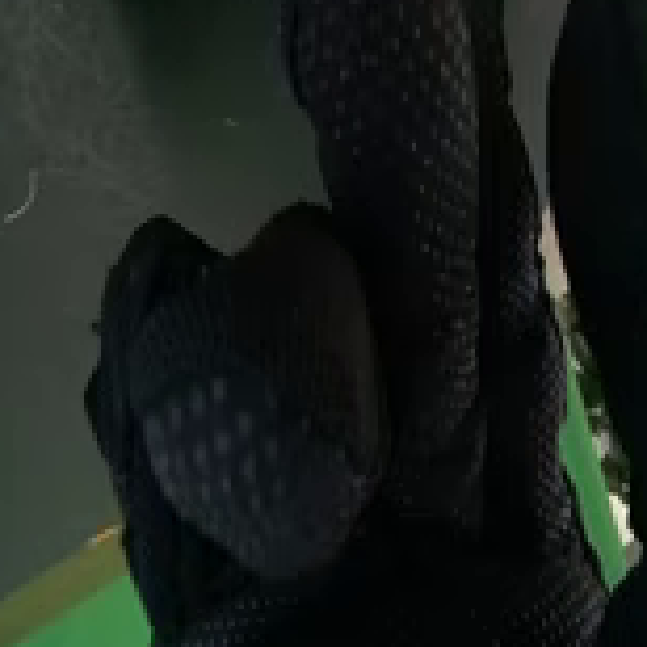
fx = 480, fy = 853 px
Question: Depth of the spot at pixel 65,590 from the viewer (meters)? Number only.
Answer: 0.398

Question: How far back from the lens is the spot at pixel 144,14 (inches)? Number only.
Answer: 4.1

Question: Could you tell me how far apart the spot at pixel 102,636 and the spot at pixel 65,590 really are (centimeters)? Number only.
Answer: 94.6

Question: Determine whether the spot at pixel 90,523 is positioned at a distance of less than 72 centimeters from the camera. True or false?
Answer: True.

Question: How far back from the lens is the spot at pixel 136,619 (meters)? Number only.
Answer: 1.233

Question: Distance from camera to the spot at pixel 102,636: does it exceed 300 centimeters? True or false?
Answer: False.

